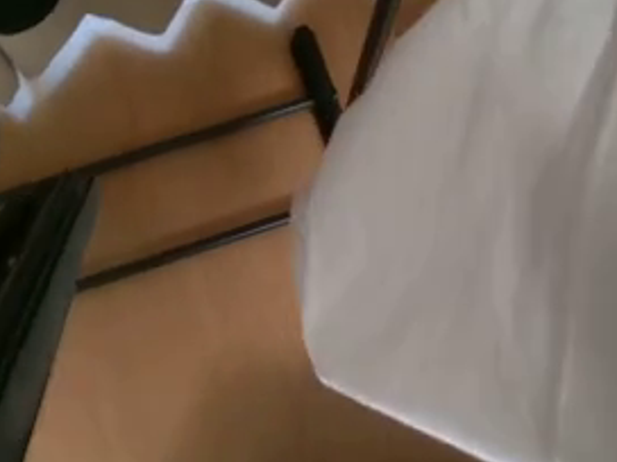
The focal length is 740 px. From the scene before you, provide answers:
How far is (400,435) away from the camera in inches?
42.91

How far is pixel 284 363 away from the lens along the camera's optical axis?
111.1 cm

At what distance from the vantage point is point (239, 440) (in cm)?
108.3

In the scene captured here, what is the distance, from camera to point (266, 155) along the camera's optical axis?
116.0 cm

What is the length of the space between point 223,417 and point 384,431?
9.37 inches

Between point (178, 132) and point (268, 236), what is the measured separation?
22.2 centimetres

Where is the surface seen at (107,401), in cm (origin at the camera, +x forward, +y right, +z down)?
(109.1, -29.8, 25.3)

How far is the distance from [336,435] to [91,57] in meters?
0.71

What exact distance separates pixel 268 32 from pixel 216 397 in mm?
591

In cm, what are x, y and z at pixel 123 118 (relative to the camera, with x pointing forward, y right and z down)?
(117.7, -29.7, -18.1)

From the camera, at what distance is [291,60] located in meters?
1.21

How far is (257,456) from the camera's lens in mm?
1077

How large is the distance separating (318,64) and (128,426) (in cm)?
62.9

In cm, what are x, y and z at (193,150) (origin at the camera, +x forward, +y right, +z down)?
(115.5, -18.0, -12.7)

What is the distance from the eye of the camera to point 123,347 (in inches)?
43.69

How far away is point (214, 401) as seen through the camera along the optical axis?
109.5 cm

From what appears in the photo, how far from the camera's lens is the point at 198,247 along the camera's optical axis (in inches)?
44.23

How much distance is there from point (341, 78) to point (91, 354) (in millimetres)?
581
